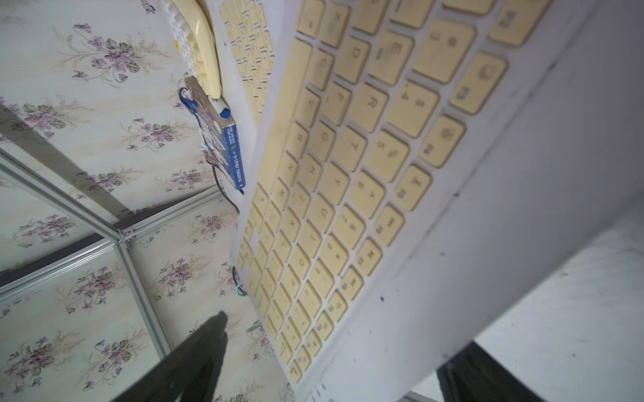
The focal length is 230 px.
what depth is the point at <360, 47> at
[millimeters] Tell me briefly.
Answer:
Its depth is about 81 mm.
what is distance of the point at <537, 387> to the camera
[millimeters] Tell me briefly.
Answer:
The point at <537, 387> sits about 145 mm away.
The point at <381, 120> is how far from the camera? [millimeters] Tell me briefly.
Answer:
79 mm.
Work out how far the point at <434, 132> is from the camera's viewpoint. [millimeters] Tell me briefly.
Answer:
It's 68 mm away.
please estimate depth for the point at <138, 95>
[millimeters] Tell me briefly.
Answer:
Somewhere near 558 mm.
Now find how far the point at <550, 329> is from the point at <434, 132>. [millimeters] Tell me briefly.
Answer:
Approximately 134 mm.
How far from the point at <360, 47> is the point at <537, 387>? [millimeters] Tell me briefly.
Answer:
I'd say 216 mm.
